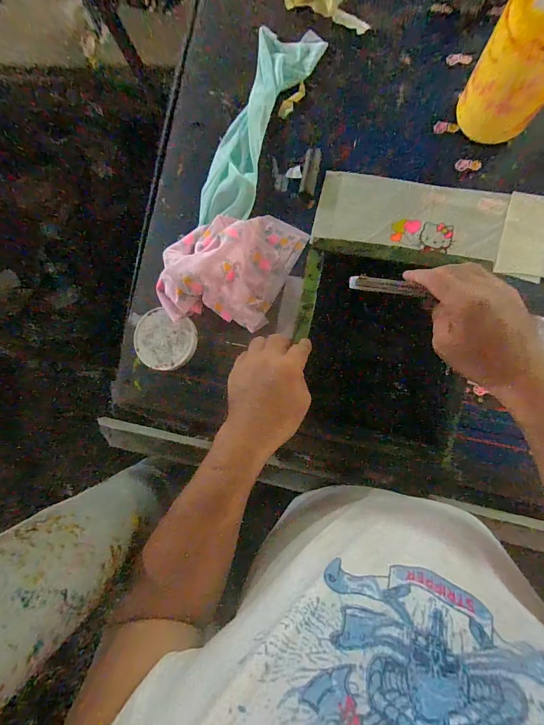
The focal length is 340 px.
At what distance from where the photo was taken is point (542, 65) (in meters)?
0.353

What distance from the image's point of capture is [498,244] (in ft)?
1.521

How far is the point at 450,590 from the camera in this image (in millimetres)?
282

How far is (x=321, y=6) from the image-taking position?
51.8cm

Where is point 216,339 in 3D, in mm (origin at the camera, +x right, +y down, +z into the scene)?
(-83, -35, 506)

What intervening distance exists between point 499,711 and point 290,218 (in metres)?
0.526

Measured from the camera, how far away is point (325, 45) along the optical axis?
50.7cm

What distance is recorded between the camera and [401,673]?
0.739 ft

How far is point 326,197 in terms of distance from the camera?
0.500m

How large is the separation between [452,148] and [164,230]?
45.1cm

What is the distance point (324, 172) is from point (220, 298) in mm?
238

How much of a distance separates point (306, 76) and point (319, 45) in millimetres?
50

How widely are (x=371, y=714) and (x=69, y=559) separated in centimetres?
26.8

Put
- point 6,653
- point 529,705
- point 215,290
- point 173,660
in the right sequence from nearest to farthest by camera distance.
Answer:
1. point 529,705
2. point 6,653
3. point 173,660
4. point 215,290

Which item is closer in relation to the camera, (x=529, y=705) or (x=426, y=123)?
(x=529, y=705)

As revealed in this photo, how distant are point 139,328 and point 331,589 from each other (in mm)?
415

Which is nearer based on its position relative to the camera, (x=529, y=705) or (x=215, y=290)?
(x=529, y=705)

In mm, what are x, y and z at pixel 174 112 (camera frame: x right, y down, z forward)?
(-162, -417, 566)

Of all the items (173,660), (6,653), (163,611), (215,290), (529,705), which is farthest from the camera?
(215,290)

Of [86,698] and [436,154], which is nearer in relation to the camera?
[86,698]

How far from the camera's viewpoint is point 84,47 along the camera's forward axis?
1.747 m

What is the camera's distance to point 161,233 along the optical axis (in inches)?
21.93

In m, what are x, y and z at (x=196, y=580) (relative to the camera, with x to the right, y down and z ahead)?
(-0.074, 0.215, 0.333)
